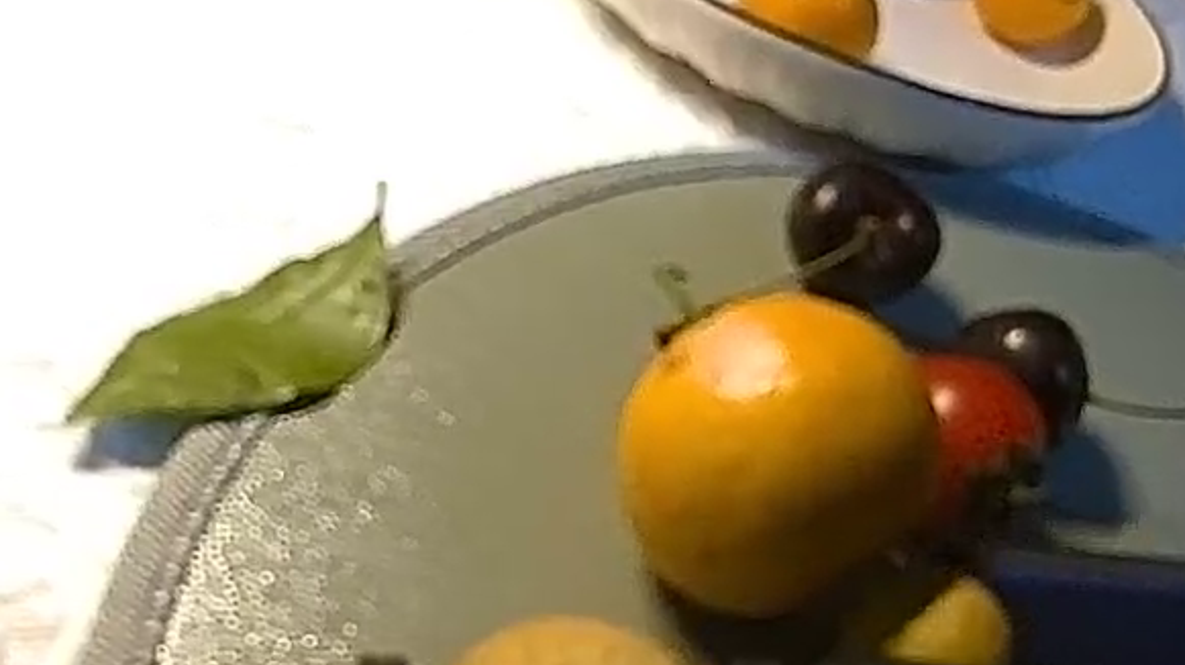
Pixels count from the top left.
Q1. To centre the green leaf in the photo, should the green leaf be slid left or right, as seen from the camera?
A1. right

Q2. In this frame rotated by 180 degrees, is the green leaf to the left or right of the orange at pixel x=776, y=451?
A2. right

Q3. To move the orange at pixel x=776, y=451 closer to the middle of the picture, which way would it have to go, right or left?
A3. left

